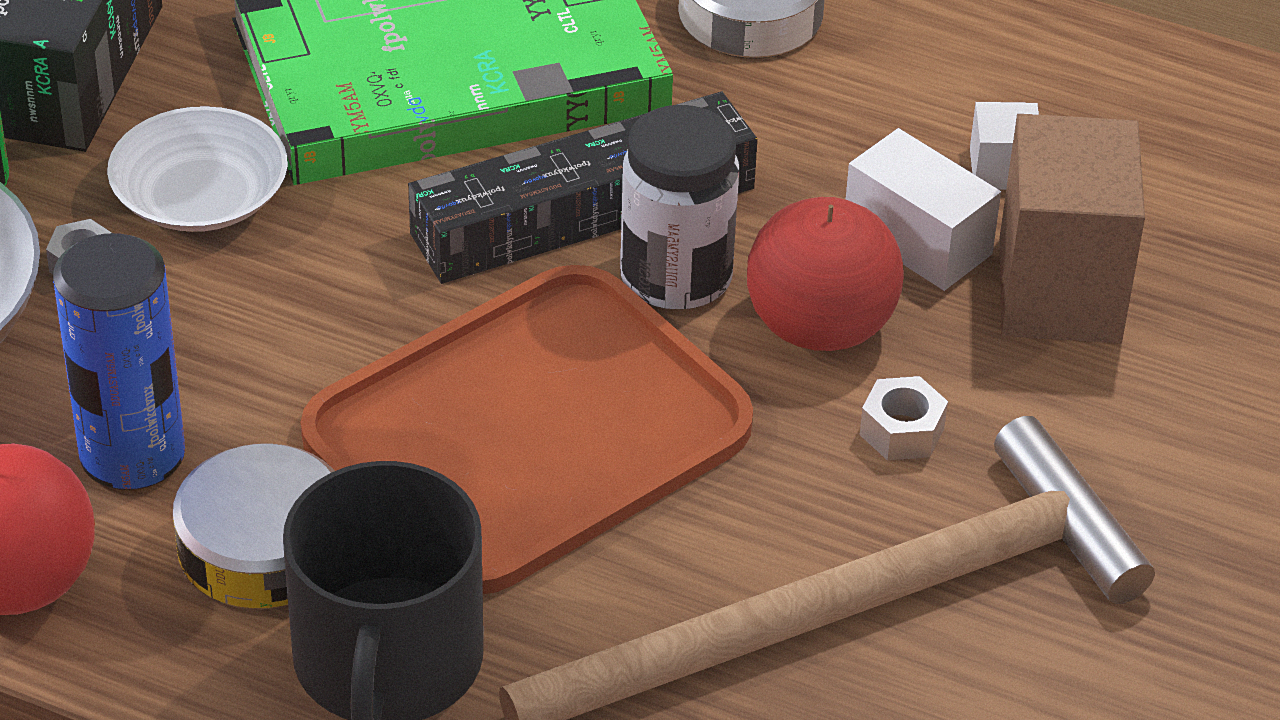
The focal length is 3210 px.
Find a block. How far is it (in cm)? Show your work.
Pixel: (927, 206)
Edge pixels: (850, 163), (992, 253)
Span in the image = √((992 − 850)² + (253 − 163)²) = 168 px
Actual span ≈ 9.2 cm
Distance from the camera = focal length × actual span / span in the image = 3210 × 9.2 / 168 = 175.8 cm
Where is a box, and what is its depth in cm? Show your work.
Pixel: (539, 197)
Edge pixels: (412, 237), (622, 175)
Span in the image = √((622 − 412)² + (237 − 175)²) = 219 px
Actual span ≈ 11.8 cm
Distance from the camera = focal length × actual span / span in the image = 3210 × 11.8 / 219 = 173.0 cm
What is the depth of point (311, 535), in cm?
152.0
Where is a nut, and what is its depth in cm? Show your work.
Pixel: (906, 403)
Edge pixels: (861, 418), (945, 418)
Span in the image = 945 − 861 = 84 px
Actual span ≈ 4.3 cm
Distance from the camera = focal length × actual span / span in the image = 3210 × 4.3 / 84 = 164.3 cm
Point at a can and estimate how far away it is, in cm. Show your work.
Pixel: (241, 521)
Edge pixels: (214, 599), (268, 444)
Span in the image = √((268 − 214)² + (599 − 444)²) = 164 px
Actual span ≈ 8.4 cm
Distance from the camera = focal length × actual span / span in the image = 3210 × 8.4 / 164 = 164.4 cm
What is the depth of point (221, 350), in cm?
168.4
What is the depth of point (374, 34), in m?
1.826
